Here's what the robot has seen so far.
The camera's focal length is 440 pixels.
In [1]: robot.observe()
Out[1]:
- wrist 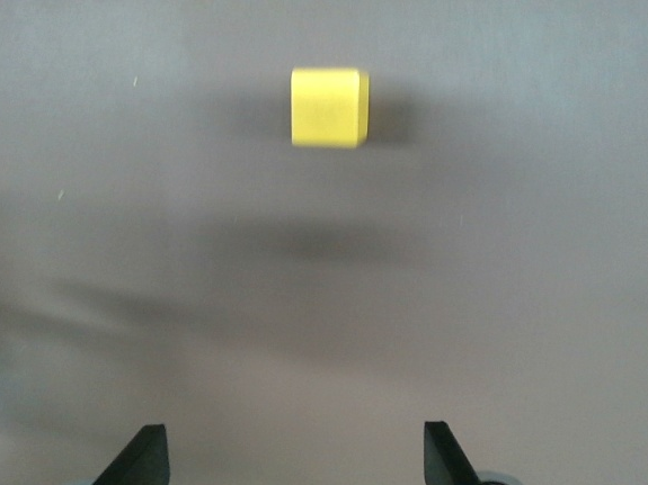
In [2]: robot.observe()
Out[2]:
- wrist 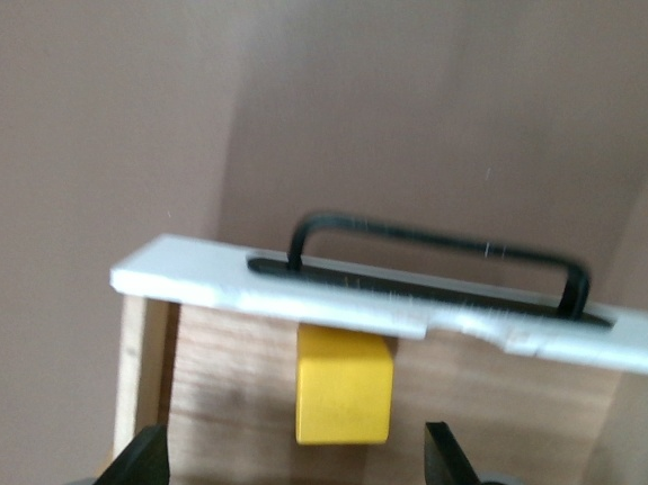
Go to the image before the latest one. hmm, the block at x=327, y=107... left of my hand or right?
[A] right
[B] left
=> A
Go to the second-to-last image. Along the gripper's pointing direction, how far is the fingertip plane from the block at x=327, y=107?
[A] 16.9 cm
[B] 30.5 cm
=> A
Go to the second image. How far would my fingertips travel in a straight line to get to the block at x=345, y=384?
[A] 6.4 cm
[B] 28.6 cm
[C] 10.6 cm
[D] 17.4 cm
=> A
